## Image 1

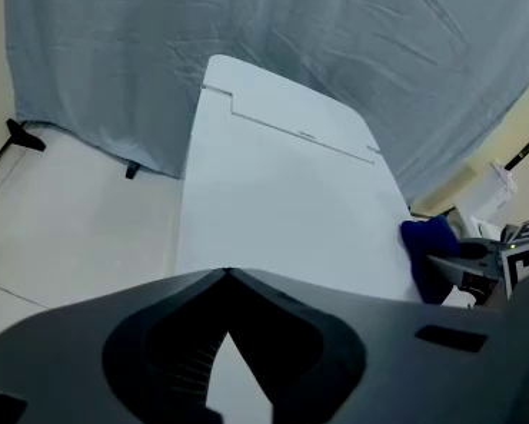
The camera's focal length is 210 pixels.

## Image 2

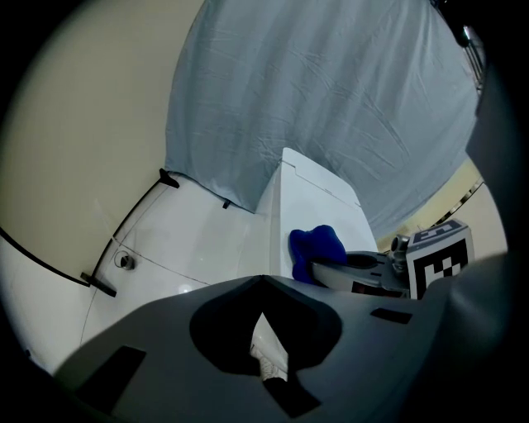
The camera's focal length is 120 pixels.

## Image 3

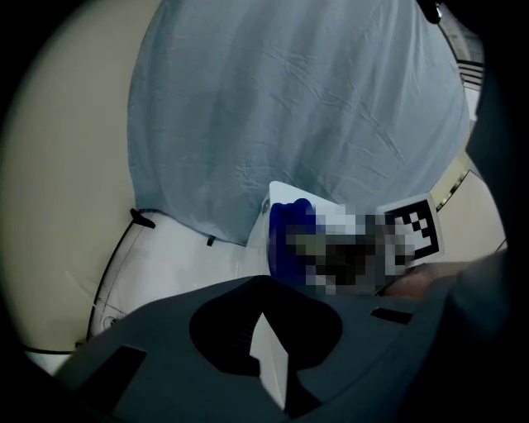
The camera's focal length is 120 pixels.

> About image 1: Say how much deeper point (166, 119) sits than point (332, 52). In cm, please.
It's 9.9cm farther away.
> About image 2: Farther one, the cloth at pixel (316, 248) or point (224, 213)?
The more distant is point (224, 213).
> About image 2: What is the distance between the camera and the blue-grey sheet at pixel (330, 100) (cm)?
Somewhere near 39.5cm.
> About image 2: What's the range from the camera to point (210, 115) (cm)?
Looks like 50.2cm.
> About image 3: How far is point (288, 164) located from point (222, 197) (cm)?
approx 30.0cm
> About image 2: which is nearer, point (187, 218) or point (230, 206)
The closer one is point (187, 218).
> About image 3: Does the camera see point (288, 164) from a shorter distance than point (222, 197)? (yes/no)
yes
